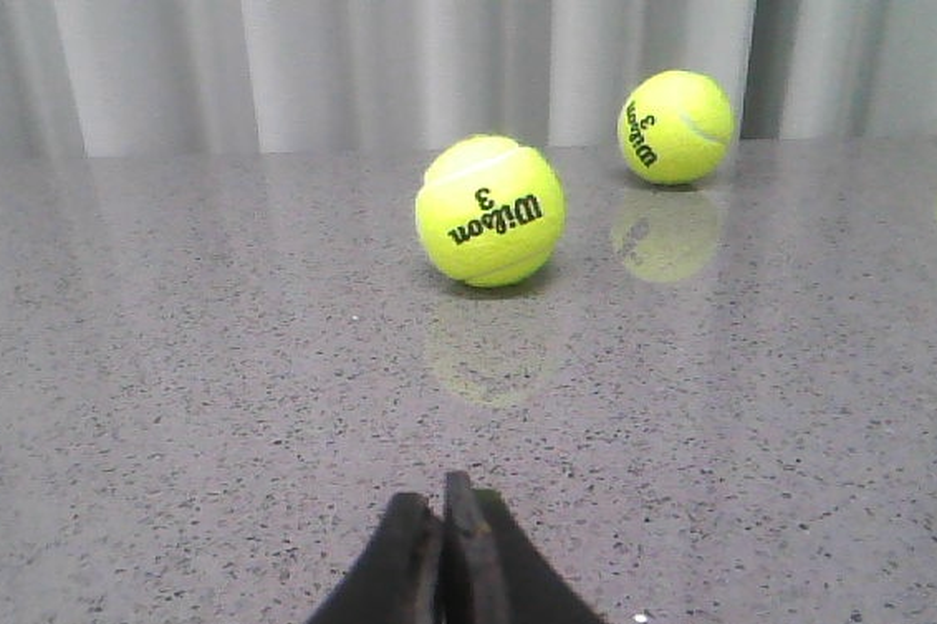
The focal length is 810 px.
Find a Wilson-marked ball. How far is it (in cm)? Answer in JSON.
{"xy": [490, 212], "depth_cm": 34.2}
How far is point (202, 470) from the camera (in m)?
0.26
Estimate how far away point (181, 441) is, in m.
0.27
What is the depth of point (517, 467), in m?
0.25
